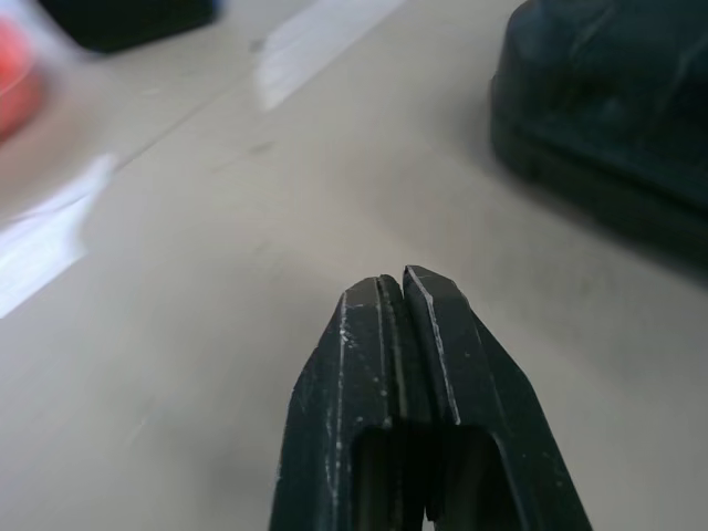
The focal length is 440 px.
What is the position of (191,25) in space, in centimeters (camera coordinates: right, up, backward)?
(-9.9, 14.8, -26.8)

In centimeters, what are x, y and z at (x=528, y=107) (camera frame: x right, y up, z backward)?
(6.6, 5.9, -16.3)

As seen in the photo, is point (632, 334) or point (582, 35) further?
point (582, 35)

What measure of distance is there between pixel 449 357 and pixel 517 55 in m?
0.152

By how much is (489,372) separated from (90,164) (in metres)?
0.219

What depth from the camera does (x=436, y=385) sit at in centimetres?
6.0

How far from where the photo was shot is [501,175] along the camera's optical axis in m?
0.167

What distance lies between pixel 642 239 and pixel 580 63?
6.9cm

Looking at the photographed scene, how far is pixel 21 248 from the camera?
0.185 m

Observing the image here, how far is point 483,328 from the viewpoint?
6.7cm

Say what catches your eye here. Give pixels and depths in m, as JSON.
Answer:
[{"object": "case", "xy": [618, 134], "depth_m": 0.148}]

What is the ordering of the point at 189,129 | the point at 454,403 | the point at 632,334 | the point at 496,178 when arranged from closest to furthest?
the point at 454,403 → the point at 632,334 → the point at 496,178 → the point at 189,129

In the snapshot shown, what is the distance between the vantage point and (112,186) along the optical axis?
0.650 ft

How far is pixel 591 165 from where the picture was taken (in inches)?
5.90

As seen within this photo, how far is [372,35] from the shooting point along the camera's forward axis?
233 millimetres

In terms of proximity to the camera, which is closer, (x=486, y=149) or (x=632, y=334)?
(x=632, y=334)

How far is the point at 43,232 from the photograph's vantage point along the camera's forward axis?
18.8cm
